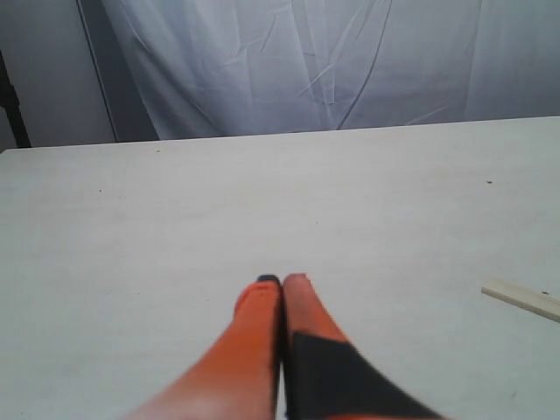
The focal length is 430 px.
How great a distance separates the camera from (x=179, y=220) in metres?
0.493

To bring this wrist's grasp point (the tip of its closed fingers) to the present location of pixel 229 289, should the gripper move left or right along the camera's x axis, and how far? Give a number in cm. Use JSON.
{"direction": "left", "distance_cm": 4.6}

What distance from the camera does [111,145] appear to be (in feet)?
2.265

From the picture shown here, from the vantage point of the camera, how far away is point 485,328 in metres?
0.336

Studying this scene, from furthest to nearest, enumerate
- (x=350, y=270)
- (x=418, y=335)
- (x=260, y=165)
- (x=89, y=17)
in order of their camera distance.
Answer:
1. (x=89, y=17)
2. (x=260, y=165)
3. (x=350, y=270)
4. (x=418, y=335)

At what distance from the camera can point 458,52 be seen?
75.7cm

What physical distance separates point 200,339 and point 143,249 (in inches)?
5.60

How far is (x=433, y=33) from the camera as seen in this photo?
2.440 feet

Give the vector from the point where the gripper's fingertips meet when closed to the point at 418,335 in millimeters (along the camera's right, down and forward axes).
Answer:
(106, 80, 215)

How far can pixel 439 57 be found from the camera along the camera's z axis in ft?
2.509

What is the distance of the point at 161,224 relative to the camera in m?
0.487

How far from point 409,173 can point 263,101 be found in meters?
0.372

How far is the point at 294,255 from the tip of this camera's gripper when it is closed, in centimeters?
30.7

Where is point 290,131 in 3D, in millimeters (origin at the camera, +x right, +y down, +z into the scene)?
(23, -118, 862)

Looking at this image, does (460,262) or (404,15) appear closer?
(460,262)

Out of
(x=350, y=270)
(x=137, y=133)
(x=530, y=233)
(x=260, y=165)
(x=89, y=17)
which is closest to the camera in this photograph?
(x=350, y=270)

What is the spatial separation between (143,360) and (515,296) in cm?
30.3

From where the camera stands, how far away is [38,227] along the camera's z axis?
49.8 centimetres

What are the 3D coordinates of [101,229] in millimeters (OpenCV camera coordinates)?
(-198, 44, 485)

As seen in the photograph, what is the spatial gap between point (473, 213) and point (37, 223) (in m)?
0.494

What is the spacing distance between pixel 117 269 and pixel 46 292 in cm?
6.3

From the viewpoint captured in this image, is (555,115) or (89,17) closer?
(555,115)

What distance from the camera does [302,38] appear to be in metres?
0.765

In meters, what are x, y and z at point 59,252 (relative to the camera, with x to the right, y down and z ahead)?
(-0.228, 0.065, 0.454)

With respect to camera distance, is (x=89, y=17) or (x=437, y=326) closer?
(x=437, y=326)

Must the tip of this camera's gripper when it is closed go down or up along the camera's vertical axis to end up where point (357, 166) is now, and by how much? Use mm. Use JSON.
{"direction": "up", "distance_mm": 64}

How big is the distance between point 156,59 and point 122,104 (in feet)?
0.763
